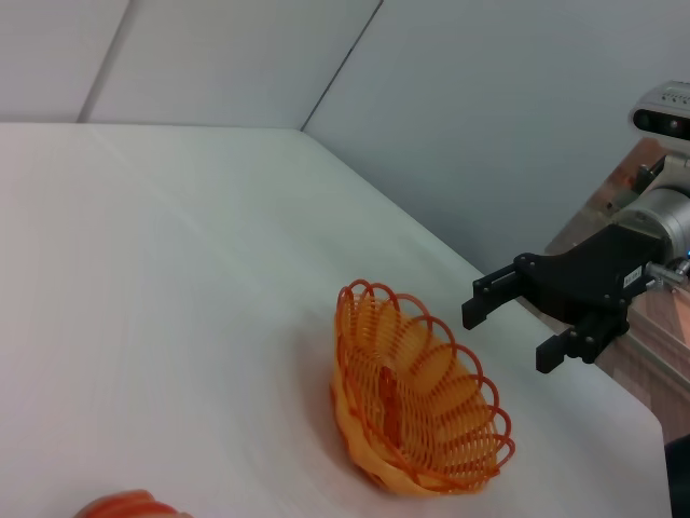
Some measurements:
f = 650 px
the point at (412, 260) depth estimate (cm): 76
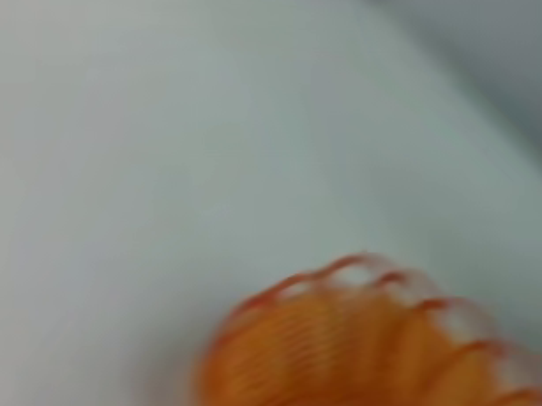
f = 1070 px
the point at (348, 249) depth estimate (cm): 54
